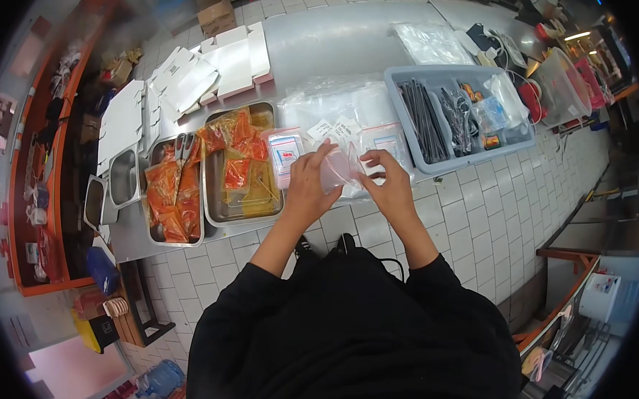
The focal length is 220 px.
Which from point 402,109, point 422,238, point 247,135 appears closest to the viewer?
point 422,238

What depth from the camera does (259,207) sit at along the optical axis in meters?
0.544

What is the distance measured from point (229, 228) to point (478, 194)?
5.423ft

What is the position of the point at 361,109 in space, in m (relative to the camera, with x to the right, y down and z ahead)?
(0.111, -0.237, 0.547)

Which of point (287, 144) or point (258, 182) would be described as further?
point (258, 182)

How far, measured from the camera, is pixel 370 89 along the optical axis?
0.546 metres

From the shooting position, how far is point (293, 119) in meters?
0.534

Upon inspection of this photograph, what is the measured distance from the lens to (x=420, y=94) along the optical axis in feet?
1.642

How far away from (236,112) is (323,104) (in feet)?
0.763

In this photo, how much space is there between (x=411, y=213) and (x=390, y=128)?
0.868ft

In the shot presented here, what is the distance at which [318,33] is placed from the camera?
0.585 meters

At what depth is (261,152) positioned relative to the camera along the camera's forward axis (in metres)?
0.552

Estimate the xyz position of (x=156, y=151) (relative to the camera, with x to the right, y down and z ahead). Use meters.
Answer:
(-0.497, -0.142, 0.533)

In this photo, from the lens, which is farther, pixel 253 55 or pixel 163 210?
pixel 253 55

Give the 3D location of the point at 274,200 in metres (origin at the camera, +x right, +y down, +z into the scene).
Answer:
(-0.111, 0.003, 0.547)

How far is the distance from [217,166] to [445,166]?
1.893 feet

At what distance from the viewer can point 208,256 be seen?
138.9 centimetres

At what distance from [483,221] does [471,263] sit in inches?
12.64

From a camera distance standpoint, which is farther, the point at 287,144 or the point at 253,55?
the point at 253,55

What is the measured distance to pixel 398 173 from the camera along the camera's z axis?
1.116ft

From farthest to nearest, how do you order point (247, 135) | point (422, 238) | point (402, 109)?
point (247, 135) → point (402, 109) → point (422, 238)

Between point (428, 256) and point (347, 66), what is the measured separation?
0.533 meters

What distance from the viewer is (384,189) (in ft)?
1.140
